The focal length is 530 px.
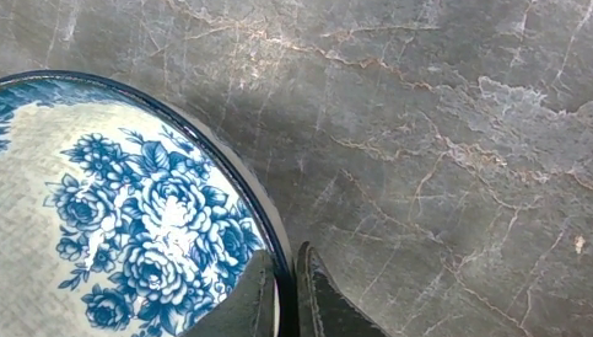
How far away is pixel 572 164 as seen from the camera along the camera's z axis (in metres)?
0.16

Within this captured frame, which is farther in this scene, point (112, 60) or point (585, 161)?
point (112, 60)

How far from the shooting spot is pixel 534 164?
0.542 ft

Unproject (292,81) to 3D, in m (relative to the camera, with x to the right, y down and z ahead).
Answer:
(-0.001, -0.028, 0.178)

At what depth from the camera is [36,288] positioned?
17.4 centimetres

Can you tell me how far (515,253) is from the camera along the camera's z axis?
169mm

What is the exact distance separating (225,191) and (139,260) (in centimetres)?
4.5

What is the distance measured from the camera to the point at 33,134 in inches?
6.20

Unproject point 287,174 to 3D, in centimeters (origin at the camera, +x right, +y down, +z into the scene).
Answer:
(-0.3, 0.2, 18.2)

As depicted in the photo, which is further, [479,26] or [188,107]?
[188,107]

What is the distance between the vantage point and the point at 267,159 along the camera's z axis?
0.18 m

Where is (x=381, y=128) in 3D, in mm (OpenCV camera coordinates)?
(28, -13, 174)

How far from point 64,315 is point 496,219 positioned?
147mm

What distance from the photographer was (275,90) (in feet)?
0.59

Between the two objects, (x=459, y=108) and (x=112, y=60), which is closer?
(x=459, y=108)

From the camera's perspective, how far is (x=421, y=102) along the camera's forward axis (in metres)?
0.17

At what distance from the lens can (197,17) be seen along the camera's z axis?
183 millimetres

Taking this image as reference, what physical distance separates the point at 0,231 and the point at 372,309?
0.12 metres

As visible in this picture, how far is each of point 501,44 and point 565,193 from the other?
5.0cm

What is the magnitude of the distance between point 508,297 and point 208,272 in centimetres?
9.9

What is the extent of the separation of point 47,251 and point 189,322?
5.4 centimetres
